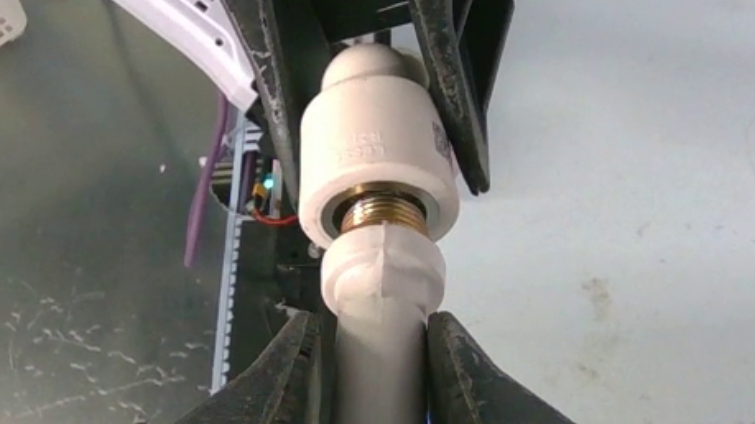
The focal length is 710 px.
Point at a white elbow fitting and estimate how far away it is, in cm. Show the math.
Position in the image: (374, 140)
Endpoints: (301, 149), (445, 138)
Apparent size = √((445 − 301)² + (149 − 138)²) = 144 px
Real size ≈ 3.4 cm
Depth = focal length × real size ÷ apparent size = 710 × 3.4 ÷ 144 = 16.8 cm
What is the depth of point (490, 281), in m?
0.58
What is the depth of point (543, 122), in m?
0.63
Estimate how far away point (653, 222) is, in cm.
57.9
